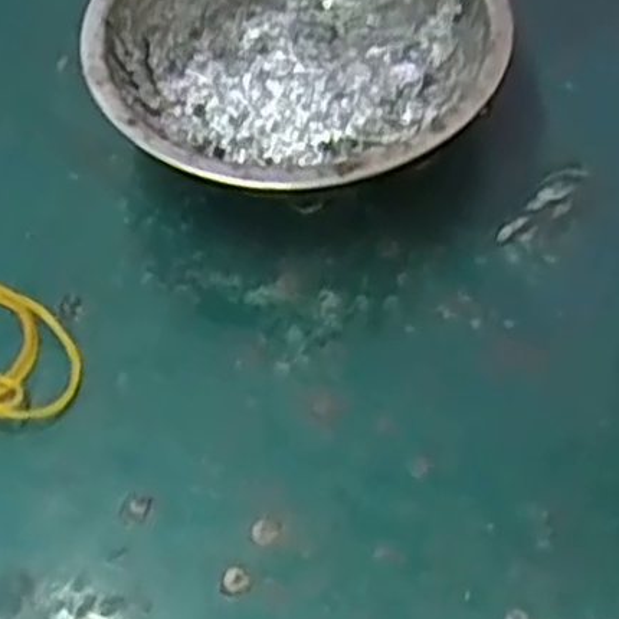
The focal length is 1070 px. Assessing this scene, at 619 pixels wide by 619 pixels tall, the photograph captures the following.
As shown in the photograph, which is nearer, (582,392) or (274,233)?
(582,392)

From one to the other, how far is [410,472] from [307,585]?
0.136 feet

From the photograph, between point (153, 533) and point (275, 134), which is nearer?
point (153, 533)

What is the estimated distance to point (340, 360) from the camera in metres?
0.309

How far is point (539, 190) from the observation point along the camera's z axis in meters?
0.342

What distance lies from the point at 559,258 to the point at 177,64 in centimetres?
14.2

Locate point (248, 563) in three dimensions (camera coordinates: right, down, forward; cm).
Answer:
(-1.6, 6.6, 27.7)

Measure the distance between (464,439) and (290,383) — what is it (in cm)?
5.2

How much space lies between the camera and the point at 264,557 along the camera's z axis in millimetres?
277

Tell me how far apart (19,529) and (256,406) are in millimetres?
71

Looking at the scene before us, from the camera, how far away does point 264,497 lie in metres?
0.285

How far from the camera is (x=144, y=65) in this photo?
1.141 ft

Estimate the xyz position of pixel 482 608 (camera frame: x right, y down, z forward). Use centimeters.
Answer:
(4.3, 7.5, 26.7)

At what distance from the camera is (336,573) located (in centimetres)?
27.4

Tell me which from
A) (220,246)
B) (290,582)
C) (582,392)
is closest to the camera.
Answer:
(290,582)

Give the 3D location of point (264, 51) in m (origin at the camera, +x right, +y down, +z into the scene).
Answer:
(-0.015, -0.085, 0.353)

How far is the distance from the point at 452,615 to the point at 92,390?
11.7 centimetres

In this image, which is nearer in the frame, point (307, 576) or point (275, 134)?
point (307, 576)

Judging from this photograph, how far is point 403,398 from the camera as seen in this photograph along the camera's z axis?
0.301 meters

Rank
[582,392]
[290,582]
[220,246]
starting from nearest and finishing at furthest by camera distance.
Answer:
[290,582] → [582,392] → [220,246]

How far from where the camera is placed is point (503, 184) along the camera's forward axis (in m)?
0.342

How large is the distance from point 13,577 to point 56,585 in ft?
0.038

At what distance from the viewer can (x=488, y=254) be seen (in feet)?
1.071
